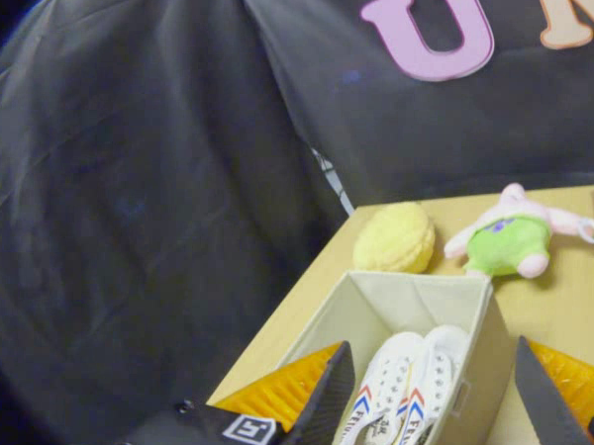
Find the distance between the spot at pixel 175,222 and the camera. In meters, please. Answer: The z-distance from the camera to the spot at pixel 175,222 is 0.755 m.
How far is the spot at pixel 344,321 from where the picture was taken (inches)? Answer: The distance between the lens and the spot at pixel 344,321 is 15.5 in.
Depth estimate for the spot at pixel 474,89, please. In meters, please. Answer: Measured from the camera, the spot at pixel 474,89 is 0.611 m away.
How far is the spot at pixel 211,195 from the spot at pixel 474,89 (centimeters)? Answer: The segment joining the spot at pixel 211,195 and the spot at pixel 474,89 has a length of 70.0 cm.
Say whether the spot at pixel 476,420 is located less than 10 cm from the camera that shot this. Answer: no
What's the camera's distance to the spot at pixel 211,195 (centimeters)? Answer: From where the picture was taken, the spot at pixel 211,195 is about 81.5 cm away.
